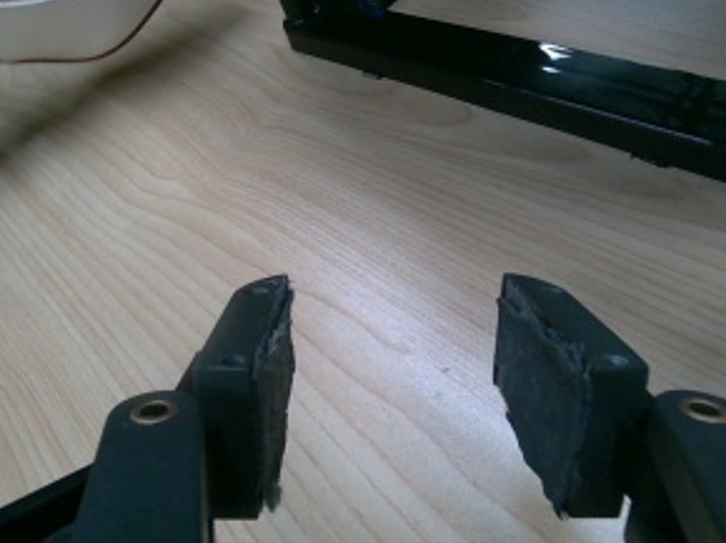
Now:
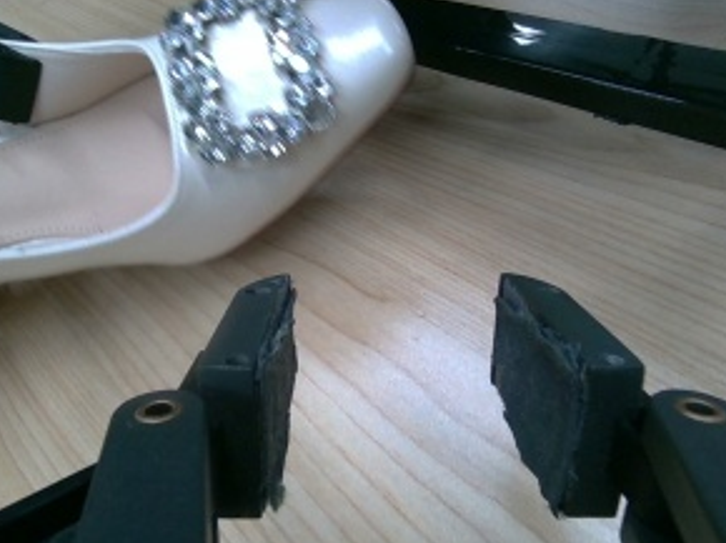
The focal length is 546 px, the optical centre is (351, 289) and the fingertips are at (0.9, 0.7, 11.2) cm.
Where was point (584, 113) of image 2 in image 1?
[620, 153]
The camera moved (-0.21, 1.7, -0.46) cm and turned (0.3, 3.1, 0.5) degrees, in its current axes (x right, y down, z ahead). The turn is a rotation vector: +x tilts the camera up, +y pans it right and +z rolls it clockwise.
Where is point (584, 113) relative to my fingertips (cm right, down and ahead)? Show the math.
In image 1: (620, 153)
Lens distortion: small
With the camera's turn undone = (620, 153) rotated by (-0.3, -3.1, -0.5) degrees = (583, 157)
Shift in y = 157 - 113 = 44 px
Pixels from centre = 157 - 289 = -132 px
Depth = (focal length * move down - pixels from centre * move ahead) / shift = (546 * 1.7 - (-132) * (-0.46)) / 44 = (928.2 - 60.72) / 44 = 867.48 / 44 = 19.7 cm
Right of the camera = (x - centre x) * depth / focal length = (584 - 351) * 19.7 / 546 = 8.4 cm
Down from the camera = (y - centre y) * depth / focal length = (113 - 289) * 19.7 / 546 = -6.4 cm
Offset = (right, down, depth) - fingertips = (8.4, -6.4, 19.7) - (0.9, 0.7, 11.2) = (7.5, -7.1, 8.5) cm
Between the fingers? no
